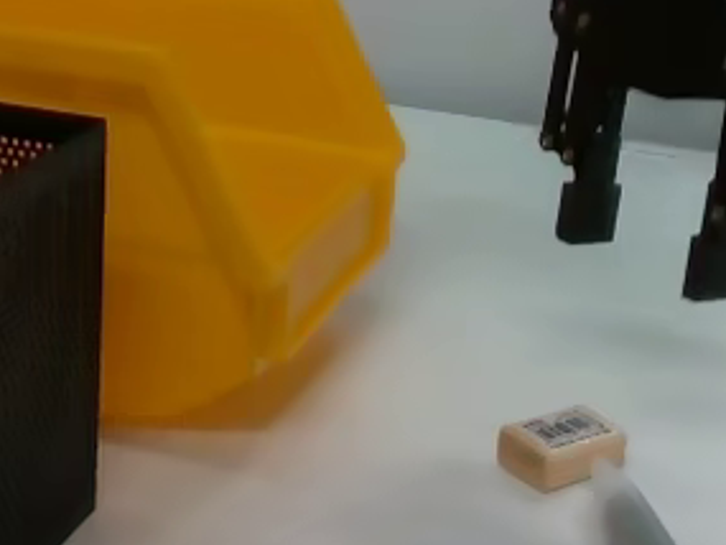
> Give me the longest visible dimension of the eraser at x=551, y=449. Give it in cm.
Approximately 4 cm
